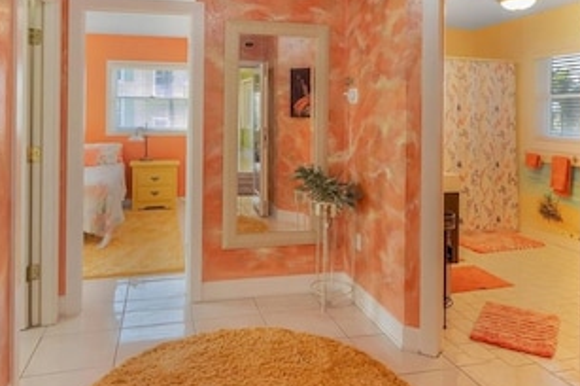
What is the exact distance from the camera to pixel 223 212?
3486 millimetres

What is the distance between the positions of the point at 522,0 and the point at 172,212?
4.62 meters

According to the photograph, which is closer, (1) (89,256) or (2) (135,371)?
(2) (135,371)

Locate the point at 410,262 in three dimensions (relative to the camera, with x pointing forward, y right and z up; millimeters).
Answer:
(2813, 697, -370)

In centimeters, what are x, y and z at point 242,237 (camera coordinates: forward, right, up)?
(355, -35, -29)

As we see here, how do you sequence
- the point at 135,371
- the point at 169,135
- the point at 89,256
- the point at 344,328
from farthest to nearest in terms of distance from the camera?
the point at 169,135 > the point at 89,256 > the point at 344,328 > the point at 135,371

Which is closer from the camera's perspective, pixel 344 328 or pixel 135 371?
pixel 135 371

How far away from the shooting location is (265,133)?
3.48 meters

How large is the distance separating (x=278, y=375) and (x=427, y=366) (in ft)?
2.68

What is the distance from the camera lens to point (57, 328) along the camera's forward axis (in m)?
3.13

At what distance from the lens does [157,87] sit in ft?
21.7

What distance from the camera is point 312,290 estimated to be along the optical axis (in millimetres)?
3687

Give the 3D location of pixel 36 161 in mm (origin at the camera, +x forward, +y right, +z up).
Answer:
(2953, -1596, 219)

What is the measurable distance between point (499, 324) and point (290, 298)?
142 cm

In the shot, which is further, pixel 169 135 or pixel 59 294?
pixel 169 135

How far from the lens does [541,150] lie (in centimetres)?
518

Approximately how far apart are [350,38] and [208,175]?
4.77ft

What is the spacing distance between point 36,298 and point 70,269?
0.25 metres

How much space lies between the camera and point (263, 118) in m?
3.46

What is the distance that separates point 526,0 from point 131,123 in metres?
5.13

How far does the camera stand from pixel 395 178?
2.86 meters

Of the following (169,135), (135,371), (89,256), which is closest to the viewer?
(135,371)

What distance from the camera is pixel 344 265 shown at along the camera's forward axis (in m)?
3.68
